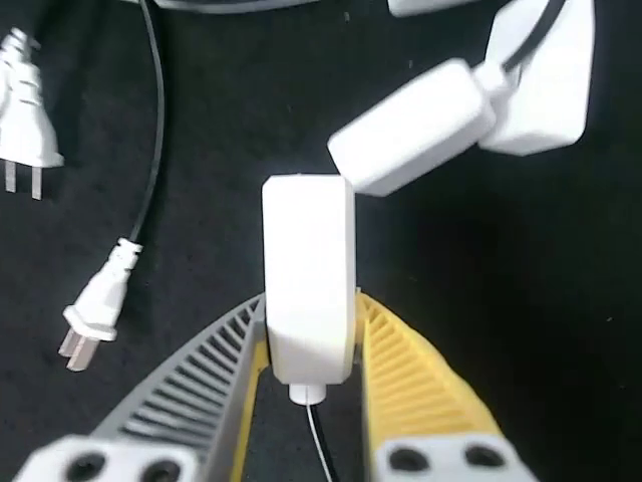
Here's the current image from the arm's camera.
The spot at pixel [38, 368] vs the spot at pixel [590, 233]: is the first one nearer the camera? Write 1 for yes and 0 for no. 0
